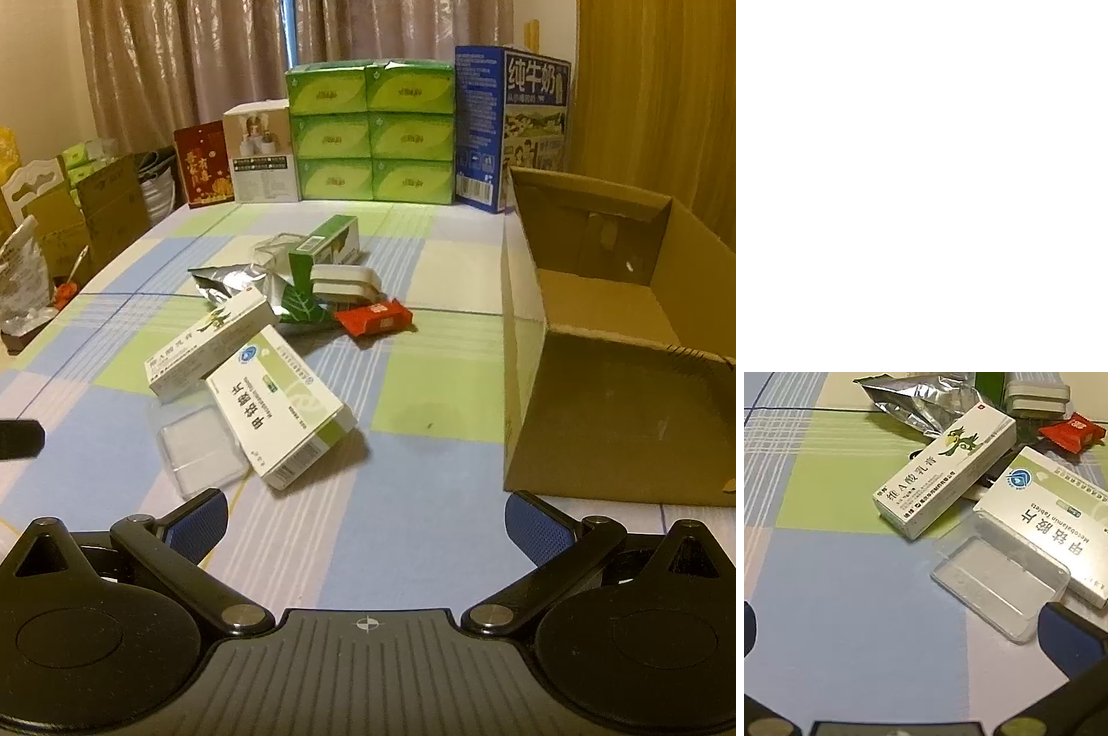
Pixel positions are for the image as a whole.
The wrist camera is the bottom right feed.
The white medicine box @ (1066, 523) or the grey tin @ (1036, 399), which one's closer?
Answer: white medicine box
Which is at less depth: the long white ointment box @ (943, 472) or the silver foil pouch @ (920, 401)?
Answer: long white ointment box
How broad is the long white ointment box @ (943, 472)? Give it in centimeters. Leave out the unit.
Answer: 4.5
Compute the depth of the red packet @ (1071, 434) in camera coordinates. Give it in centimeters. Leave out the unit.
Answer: 38.8
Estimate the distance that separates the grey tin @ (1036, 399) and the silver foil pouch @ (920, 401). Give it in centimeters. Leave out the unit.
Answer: 11.1
